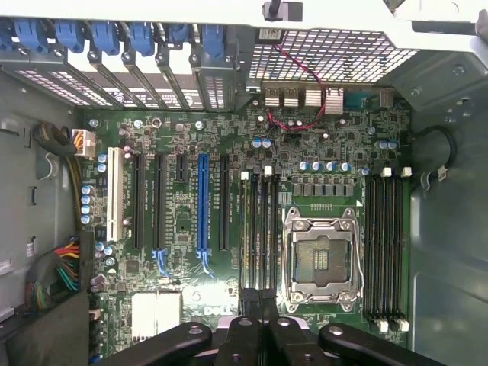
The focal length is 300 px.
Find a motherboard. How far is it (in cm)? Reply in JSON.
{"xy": [207, 206], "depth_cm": 28.8}
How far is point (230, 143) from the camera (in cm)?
29.4
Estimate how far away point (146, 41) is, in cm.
17.1
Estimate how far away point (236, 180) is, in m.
0.29
